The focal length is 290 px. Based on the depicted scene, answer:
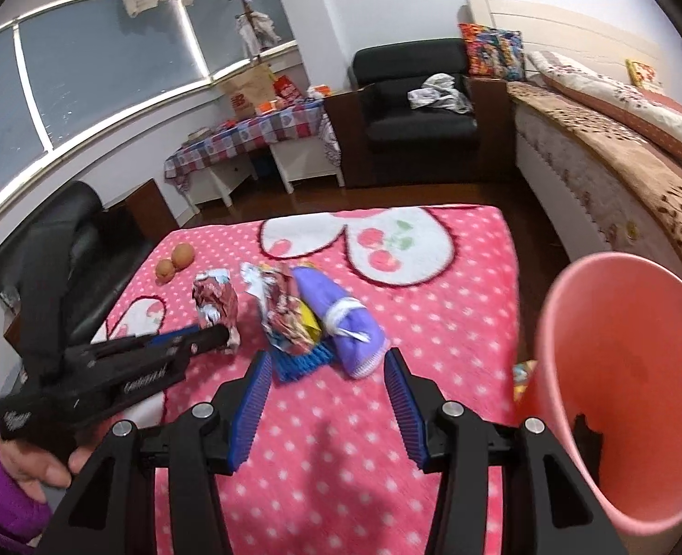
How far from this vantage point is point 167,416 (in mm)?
196

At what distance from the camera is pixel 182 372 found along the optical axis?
132 mm

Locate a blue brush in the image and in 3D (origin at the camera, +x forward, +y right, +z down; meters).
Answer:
[304, 364], at (0.198, -0.026, 0.062)

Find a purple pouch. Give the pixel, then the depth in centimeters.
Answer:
(346,322), 20.2 centimeters

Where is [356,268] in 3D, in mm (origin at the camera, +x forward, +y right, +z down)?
(280, 15, -9)

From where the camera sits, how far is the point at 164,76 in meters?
1.49

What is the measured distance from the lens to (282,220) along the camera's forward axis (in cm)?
36.7

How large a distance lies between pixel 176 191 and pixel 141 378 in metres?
2.20

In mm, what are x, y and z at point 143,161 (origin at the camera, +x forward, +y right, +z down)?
(1513, -1359, -815)

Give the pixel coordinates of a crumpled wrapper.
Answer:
(281,317)

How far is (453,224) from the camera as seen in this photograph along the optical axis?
275 millimetres

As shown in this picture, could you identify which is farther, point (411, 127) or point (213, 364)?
point (411, 127)

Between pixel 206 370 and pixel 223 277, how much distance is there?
0.09 metres

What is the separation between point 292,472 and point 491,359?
14.8 centimetres

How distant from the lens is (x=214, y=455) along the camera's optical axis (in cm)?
5.8

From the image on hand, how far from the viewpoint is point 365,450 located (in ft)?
0.50

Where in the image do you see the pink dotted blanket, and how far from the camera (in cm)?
[448, 331], 19.7 cm

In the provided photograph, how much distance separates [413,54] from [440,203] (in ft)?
3.32

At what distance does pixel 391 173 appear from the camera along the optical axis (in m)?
1.40

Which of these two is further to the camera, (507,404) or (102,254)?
(102,254)

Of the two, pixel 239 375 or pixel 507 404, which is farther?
pixel 239 375
